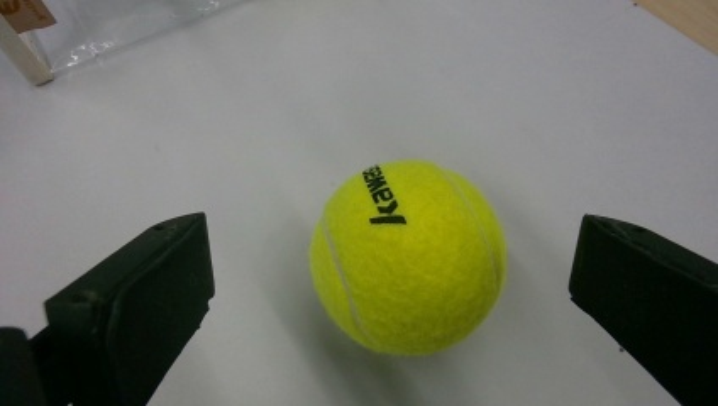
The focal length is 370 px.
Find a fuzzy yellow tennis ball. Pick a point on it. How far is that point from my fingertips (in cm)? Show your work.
Where the fingertips would meet: at (387, 223), depth ≈ 11.2 cm
Fuzzy yellow tennis ball: at (408, 256), depth ≈ 9.9 cm
Forward = object depth − fingertip depth = 9.9 − 11.2 = -1.3 cm
Right of the fingertips ≈ 0.5 cm
Down from the fingertips ≈ 0.8 cm
Straight-line distance = √(forward² + right² + down²) = √((-1.3)² + 0.5² + 0.8²) = 1.6 cm
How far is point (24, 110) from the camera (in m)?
0.195
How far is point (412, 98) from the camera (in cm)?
20.3
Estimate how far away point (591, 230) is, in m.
0.084
